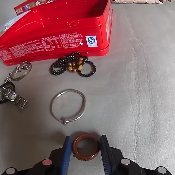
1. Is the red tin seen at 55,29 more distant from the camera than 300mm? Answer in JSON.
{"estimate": false}
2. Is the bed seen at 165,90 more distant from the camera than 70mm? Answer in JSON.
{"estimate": true}
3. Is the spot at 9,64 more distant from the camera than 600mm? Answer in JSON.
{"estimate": false}
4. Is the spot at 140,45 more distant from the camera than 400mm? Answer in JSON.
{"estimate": false}
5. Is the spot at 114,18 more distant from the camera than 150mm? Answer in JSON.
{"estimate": true}
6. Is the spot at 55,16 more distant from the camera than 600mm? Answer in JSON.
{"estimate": false}
